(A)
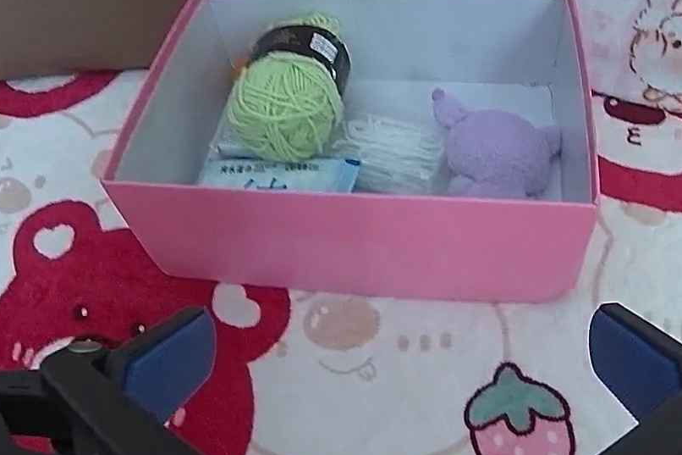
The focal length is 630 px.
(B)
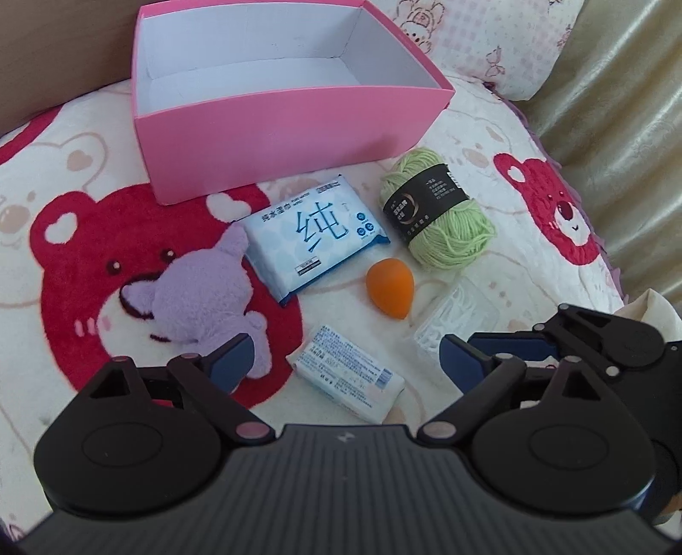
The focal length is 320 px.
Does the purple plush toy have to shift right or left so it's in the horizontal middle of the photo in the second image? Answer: right
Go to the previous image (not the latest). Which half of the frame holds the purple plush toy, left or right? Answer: right
